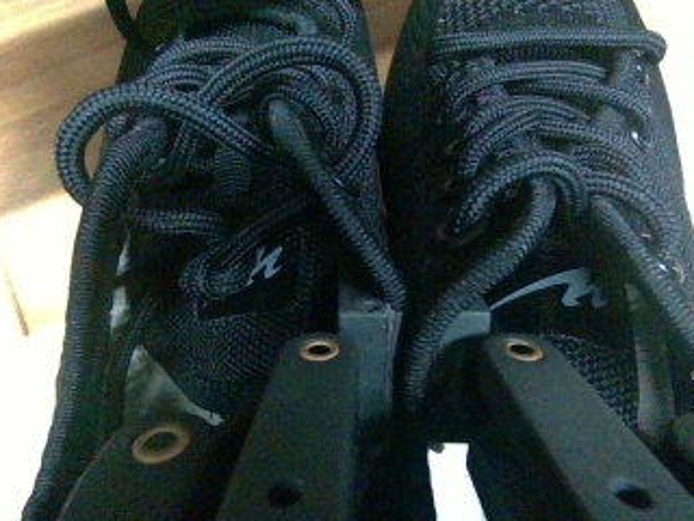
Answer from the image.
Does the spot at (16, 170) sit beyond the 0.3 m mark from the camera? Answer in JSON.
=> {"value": false}
